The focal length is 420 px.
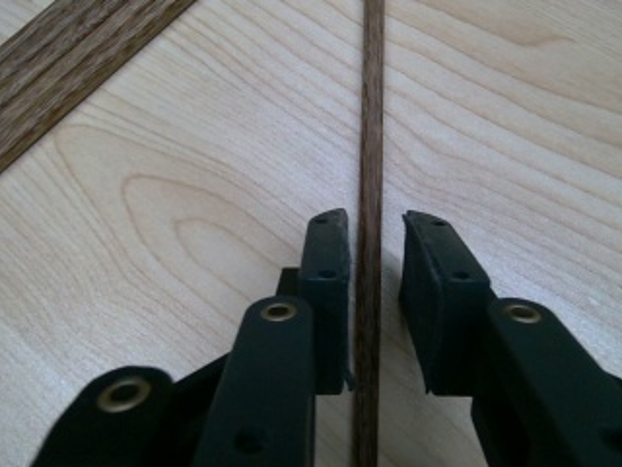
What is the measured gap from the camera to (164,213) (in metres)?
0.122

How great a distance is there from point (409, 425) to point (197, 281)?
0.065 metres

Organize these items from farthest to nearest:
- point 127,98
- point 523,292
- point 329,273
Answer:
1. point 127,98
2. point 523,292
3. point 329,273

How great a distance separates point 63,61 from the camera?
0.457ft

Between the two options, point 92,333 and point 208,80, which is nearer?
point 92,333

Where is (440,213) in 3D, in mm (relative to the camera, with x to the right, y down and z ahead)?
(37, -6, 118)

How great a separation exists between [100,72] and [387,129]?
0.093 metres

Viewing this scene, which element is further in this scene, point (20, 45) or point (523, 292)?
point (20, 45)

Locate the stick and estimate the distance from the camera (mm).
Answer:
(372, 117), 130 mm

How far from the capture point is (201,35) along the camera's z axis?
5.72 inches

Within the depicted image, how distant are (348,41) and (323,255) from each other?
0.093 metres

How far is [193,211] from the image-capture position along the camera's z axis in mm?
122

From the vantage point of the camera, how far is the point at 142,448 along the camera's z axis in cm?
5.0

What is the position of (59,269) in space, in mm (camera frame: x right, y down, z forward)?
(-67, 10, 118)

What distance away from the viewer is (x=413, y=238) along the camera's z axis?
0.087 metres

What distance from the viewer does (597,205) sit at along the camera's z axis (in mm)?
116

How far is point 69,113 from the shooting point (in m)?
0.136

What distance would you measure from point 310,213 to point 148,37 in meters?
0.084
